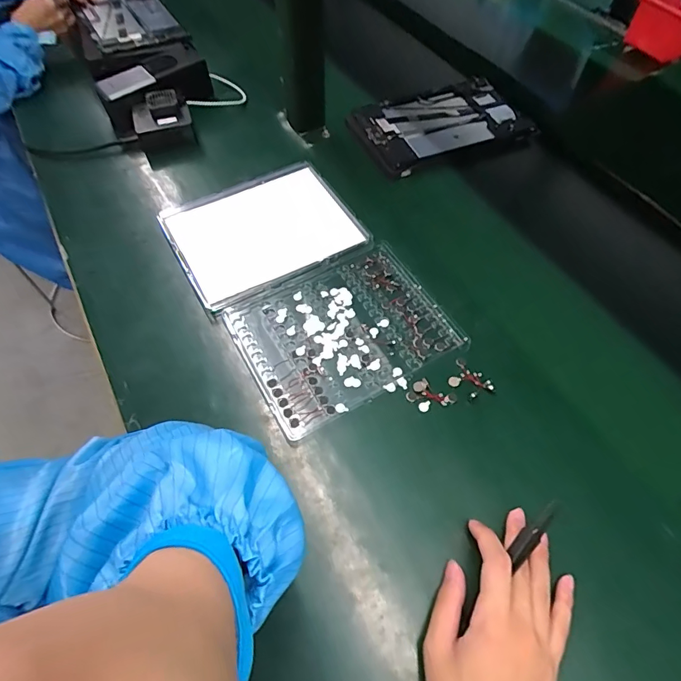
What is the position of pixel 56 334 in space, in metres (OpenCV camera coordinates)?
(-0.947, -0.020, 1.445)

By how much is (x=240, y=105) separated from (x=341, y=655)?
0.714 m

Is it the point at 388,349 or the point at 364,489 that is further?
the point at 388,349

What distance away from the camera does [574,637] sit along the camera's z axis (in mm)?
321

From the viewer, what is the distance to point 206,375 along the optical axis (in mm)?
440

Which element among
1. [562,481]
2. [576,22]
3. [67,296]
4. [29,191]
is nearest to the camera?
[562,481]

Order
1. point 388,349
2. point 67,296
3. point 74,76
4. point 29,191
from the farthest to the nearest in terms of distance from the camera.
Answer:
point 67,296 → point 29,191 → point 74,76 → point 388,349

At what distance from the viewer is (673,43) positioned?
2.537 feet

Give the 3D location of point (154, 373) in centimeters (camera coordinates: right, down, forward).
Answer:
(-18.9, 3.4, 44.1)

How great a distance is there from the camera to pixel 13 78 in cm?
67.8

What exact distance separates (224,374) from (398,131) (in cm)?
44.3

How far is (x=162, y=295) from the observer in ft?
1.632

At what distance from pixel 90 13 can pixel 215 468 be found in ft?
3.169

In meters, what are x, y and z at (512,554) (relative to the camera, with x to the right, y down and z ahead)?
(0.128, 0.159, 0.323)

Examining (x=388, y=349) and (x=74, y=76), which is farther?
(x=74, y=76)

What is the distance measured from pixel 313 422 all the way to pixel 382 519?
0.344 feet

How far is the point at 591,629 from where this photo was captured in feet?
1.065

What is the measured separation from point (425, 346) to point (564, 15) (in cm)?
132.7

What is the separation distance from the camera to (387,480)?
1.290 feet

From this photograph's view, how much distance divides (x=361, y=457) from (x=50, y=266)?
1.084 m

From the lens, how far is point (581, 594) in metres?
0.338

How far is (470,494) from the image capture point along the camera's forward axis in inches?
14.99

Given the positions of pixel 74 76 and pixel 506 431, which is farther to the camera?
pixel 74 76
